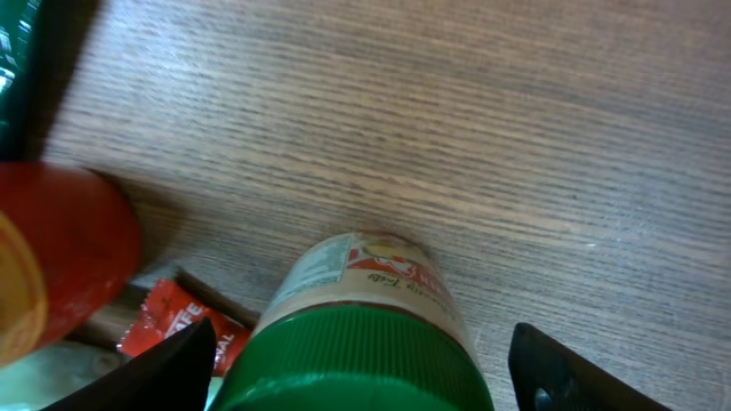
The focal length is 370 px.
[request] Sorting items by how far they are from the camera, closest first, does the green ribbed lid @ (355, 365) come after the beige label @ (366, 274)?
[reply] no
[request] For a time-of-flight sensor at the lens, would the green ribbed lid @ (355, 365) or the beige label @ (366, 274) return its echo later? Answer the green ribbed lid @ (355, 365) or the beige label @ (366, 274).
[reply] the beige label
